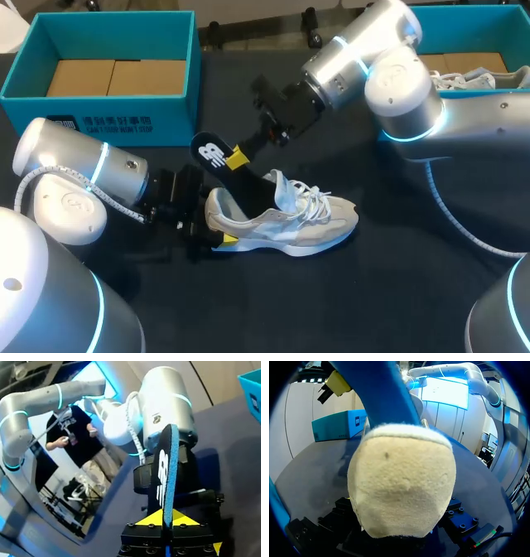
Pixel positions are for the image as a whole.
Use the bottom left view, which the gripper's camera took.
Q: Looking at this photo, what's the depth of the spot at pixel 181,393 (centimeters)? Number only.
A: 23.1
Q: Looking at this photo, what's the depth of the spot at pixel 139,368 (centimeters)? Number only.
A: 155.7
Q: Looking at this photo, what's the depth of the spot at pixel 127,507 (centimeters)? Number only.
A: 43.7
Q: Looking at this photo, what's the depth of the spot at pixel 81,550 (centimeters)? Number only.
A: 41.0
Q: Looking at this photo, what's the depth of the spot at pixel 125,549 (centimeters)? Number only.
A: 7.2
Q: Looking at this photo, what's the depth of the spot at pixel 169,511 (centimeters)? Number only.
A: 9.5
